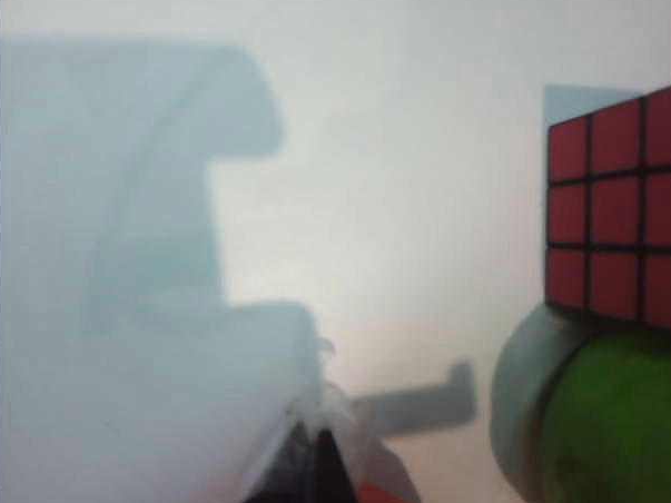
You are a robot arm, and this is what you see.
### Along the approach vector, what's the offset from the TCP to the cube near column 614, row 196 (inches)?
2.3 inches along the approach axis.

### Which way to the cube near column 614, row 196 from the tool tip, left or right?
Right, I think.

